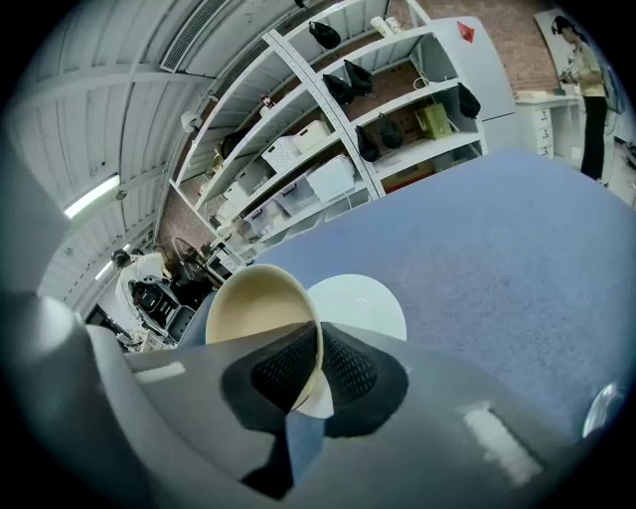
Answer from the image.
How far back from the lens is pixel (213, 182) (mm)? 1291mm
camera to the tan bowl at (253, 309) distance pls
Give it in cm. 13.8cm
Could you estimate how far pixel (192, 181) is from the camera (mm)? 2037mm
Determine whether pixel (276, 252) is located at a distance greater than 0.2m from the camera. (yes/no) yes
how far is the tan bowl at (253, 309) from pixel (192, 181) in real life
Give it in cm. 313.1cm
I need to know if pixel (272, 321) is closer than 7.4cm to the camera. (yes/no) no
